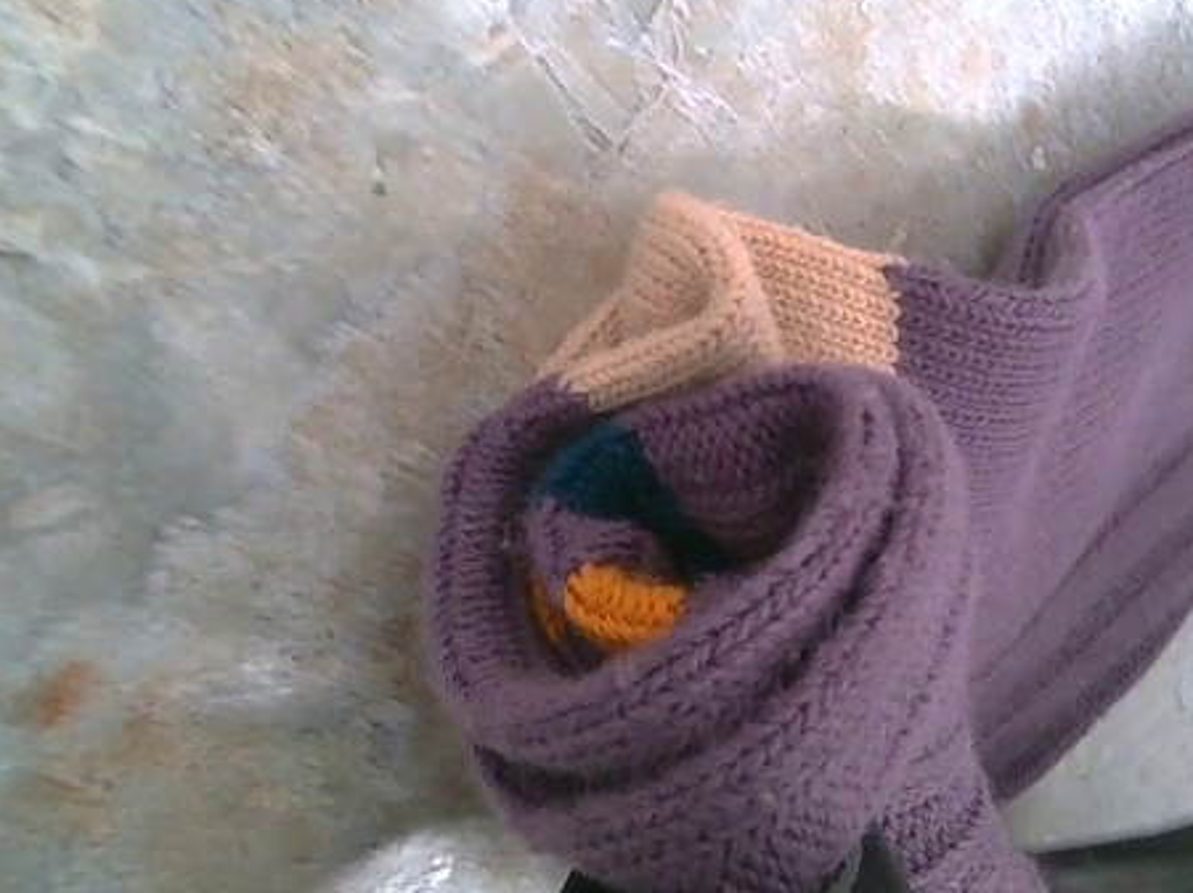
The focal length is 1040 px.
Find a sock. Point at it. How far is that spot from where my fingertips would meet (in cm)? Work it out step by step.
Where the fingertips would meet: pixel (727, 810), depth: about 9.6 cm
Sock: pixel (706, 767), depth: about 6.6 cm
Ahead = object depth - fingertip depth = 6.6 - 9.6 = -3.0 cm
Right of the fingertips: about -0.2 cm
Down from the fingertips: about -1.3 cm
Total distance = sqrt(ahead^2 + right^2 + down^2) = sqrt((-3.0)^2 + (-0.2)^2 + (-1.3)^2) = 3.3 cm
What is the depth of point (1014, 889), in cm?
10.2
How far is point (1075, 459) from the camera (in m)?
0.135
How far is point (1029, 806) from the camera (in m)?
0.169
